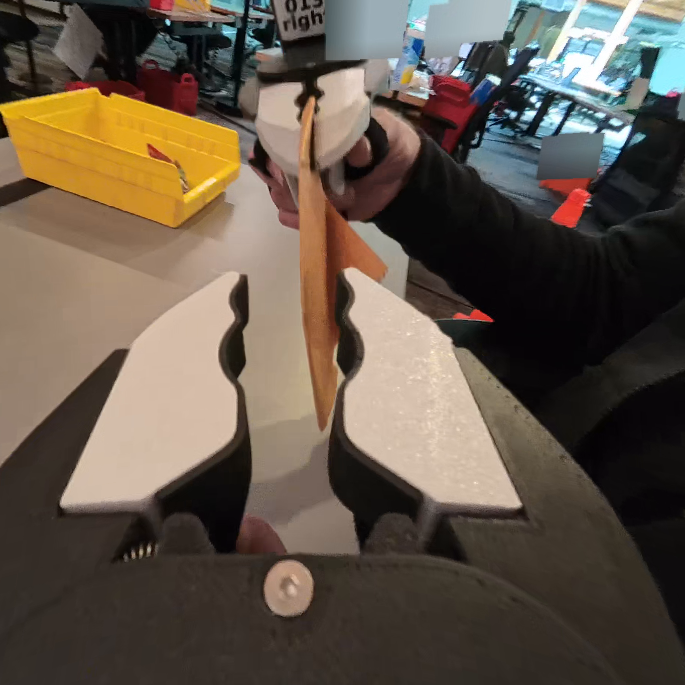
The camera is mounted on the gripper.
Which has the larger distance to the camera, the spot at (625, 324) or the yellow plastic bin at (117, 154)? The yellow plastic bin at (117, 154).
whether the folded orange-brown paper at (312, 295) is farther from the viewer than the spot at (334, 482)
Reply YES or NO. YES.
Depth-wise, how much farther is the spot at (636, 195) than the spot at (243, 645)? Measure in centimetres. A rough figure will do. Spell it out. Two hundred twenty-eight centimetres.
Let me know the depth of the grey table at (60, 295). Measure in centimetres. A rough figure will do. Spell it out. Forty-one centimetres.
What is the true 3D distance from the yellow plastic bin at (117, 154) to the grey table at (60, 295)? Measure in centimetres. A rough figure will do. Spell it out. Twenty-two centimetres.
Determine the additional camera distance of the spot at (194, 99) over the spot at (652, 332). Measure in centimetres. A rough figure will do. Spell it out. Two hundred seventy-five centimetres.
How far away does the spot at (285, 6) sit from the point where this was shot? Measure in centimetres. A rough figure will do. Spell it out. Twenty-three centimetres.
